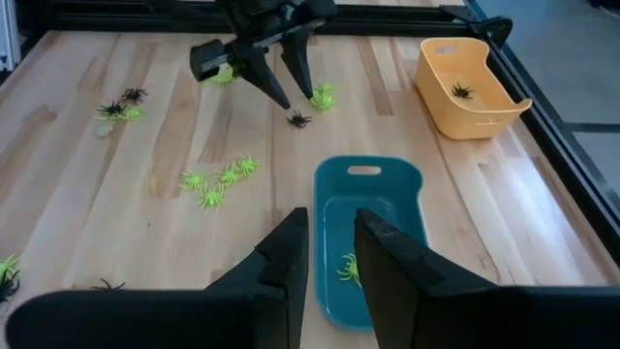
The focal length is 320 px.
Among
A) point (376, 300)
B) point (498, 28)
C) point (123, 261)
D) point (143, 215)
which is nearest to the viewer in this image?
point (376, 300)

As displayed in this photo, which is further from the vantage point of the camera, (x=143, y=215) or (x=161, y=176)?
(x=161, y=176)

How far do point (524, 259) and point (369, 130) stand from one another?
8.70 inches

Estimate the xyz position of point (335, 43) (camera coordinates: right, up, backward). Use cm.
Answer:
(4.7, 21.8, -53.3)

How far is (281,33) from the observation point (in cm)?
36.0

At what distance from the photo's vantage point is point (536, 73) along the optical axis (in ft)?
6.477

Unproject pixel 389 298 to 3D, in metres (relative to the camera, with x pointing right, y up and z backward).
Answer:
(0.020, -0.030, -0.075)

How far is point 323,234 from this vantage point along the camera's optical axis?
0.311m

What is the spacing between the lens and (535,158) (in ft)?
1.303

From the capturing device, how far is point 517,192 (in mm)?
363

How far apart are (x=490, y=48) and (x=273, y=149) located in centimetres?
40.4

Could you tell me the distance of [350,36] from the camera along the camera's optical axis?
1.798 ft

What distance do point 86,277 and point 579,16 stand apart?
3434 millimetres

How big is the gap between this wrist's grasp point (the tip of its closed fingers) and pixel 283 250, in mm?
39

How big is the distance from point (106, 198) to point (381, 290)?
34.2cm

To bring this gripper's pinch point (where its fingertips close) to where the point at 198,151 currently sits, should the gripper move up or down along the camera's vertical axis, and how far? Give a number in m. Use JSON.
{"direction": "up", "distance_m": 0.043}

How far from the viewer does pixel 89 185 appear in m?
0.339

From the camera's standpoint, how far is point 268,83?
357mm

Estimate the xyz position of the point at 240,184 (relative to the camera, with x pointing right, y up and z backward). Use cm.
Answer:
(-7.5, -1.4, -35.0)

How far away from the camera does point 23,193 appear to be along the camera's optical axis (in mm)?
329

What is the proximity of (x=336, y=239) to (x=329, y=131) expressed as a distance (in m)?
0.153

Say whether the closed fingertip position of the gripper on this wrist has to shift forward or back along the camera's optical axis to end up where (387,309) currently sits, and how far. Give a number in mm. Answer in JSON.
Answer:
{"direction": "back", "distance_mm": 32}

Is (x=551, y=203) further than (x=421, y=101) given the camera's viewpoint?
No

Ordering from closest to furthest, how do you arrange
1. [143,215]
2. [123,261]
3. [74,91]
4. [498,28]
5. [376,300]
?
[376,300] → [123,261] → [143,215] → [74,91] → [498,28]

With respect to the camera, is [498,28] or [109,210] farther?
[498,28]

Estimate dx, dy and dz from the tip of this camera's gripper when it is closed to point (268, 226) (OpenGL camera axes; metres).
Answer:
(-0.050, -0.037, -0.212)

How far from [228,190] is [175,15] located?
1.131 feet
